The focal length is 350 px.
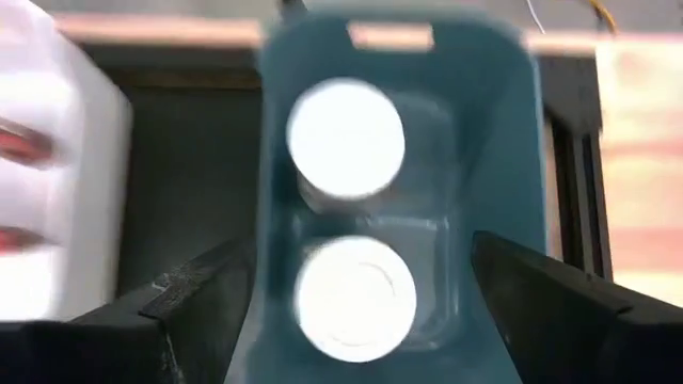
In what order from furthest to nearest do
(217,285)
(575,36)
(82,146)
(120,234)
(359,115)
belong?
(575,36) → (120,234) → (82,146) → (359,115) → (217,285)

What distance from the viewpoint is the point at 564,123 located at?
0.235 metres

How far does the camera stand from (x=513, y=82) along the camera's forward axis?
0.185m

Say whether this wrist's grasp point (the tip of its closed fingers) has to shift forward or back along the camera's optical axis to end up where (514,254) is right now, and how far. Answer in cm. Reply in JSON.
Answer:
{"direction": "back", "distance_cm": 2.3}

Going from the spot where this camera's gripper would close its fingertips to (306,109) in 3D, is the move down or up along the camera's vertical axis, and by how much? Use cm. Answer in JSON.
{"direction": "up", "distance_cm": 5.1}

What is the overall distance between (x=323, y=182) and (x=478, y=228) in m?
0.120

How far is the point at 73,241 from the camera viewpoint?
196mm

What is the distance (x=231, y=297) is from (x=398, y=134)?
0.276 ft

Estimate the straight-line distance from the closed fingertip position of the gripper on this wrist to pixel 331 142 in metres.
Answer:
0.048

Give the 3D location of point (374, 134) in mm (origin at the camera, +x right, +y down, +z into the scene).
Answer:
(13, -22, 134)

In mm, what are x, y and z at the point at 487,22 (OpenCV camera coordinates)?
(77, -88, 180)

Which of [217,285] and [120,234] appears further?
[120,234]

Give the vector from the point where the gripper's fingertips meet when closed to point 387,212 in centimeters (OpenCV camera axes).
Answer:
(2.2, -0.4, 12.5)

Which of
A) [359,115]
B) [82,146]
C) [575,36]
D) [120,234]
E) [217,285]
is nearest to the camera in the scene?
[217,285]

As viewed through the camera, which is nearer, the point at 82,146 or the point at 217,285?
the point at 217,285

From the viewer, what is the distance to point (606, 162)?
23.9 centimetres

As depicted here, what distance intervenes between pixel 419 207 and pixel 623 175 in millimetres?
144

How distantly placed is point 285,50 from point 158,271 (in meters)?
0.160

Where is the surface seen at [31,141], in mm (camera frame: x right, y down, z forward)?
(-192, -31, 215)

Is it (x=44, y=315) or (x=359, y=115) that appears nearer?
(x=359, y=115)

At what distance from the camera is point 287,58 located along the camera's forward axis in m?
0.193

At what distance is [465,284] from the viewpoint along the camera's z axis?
221 millimetres

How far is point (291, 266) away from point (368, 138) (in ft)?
0.398

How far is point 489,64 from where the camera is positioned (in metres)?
0.197

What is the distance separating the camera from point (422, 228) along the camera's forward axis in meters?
0.233

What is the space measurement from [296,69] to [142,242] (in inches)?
5.85

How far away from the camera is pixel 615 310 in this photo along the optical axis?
0.199 feet
